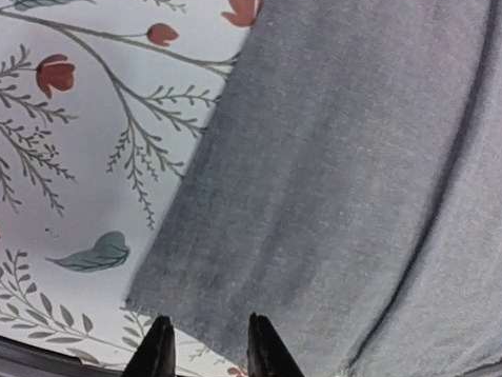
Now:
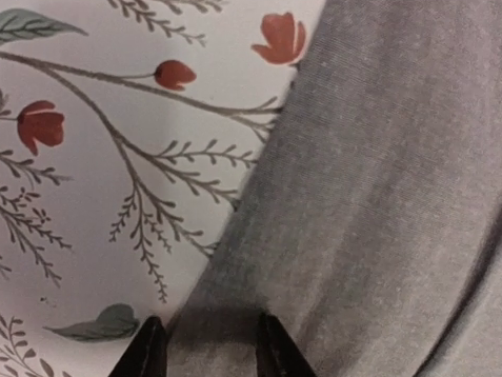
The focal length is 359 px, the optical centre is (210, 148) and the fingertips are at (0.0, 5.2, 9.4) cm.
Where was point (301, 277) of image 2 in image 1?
[257, 202]
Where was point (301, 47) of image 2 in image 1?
[257, 14]
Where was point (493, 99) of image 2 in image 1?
[425, 58]
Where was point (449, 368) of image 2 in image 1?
[413, 311]
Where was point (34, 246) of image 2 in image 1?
[43, 179]
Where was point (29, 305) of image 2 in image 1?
[35, 237]
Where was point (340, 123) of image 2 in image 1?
[284, 71]
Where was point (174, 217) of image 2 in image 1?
[160, 149]
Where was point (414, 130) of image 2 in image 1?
[345, 77]
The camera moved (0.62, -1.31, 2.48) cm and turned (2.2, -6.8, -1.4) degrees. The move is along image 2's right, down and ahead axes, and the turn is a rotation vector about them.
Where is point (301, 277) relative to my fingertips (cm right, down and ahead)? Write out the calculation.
In image 1: (257, 202)
Lens distortion: too large to triangulate
Depth ≈ 9.4 cm
Right of the camera ≈ 2.5 cm
Down from the camera ≈ 3.6 cm
Offset = (right, down, depth) - fingertips = (2.5, 3.6, 9.4) - (0.0, 5.2, 9.4) = (2.5, -1.6, 0.0) cm
Between the fingers? maybe
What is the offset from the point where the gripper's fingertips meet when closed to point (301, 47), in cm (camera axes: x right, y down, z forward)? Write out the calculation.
In image 1: (257, 14)
Lens distortion: too large to triangulate
Depth ≈ 7.7 cm
Right of the camera = (x - centre x) * depth / focal length = (301 - 210) * 7.7 / 359 = 2.0 cm
Down from the camera = (y - centre y) * depth / focal length = (47 - 148) * 7.7 / 359 = -2.2 cm
Offset = (right, down, depth) - fingertips = (2.0, -2.2, 7.7) - (0.0, 5.2, 9.4) = (2.0, -7.4, -1.7) cm
Between the fingers? no
